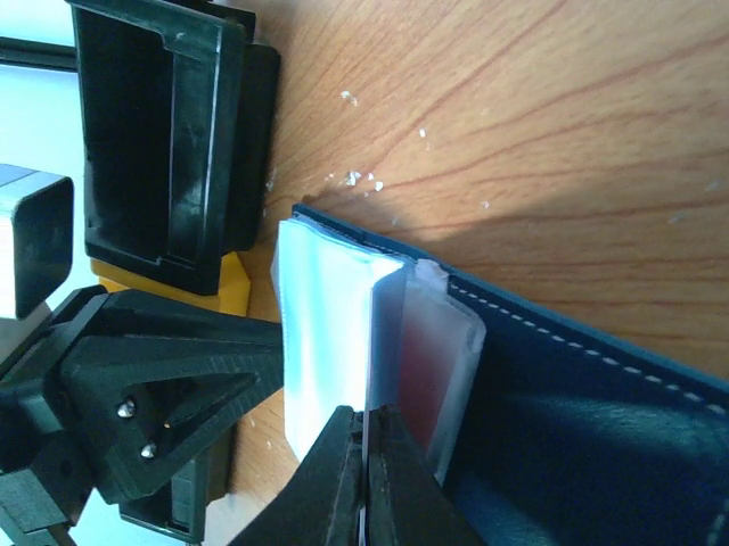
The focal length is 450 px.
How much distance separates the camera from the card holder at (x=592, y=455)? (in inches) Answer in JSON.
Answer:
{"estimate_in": 2.9}
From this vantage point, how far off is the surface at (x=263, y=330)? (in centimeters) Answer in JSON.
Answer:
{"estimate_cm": 18.9}
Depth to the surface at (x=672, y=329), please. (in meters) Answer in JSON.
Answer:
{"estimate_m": 0.066}
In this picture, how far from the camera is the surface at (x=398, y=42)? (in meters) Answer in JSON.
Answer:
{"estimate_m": 0.119}
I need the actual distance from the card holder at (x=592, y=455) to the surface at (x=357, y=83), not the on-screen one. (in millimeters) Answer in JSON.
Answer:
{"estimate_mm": 118}
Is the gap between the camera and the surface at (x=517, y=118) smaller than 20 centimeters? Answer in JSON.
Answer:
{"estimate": true}
